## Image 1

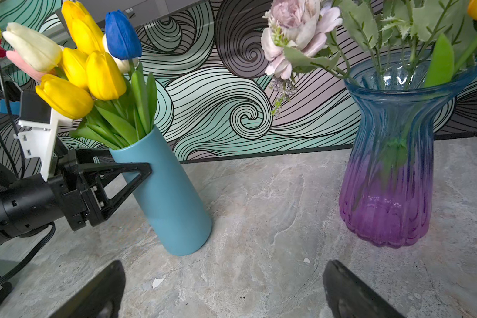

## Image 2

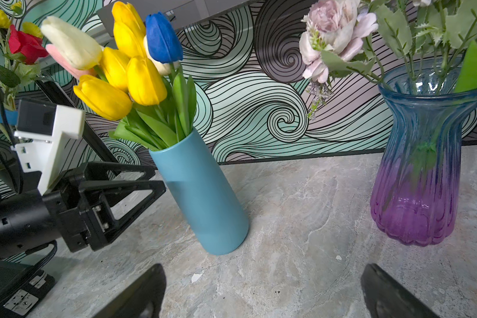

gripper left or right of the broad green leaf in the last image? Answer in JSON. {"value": "left"}
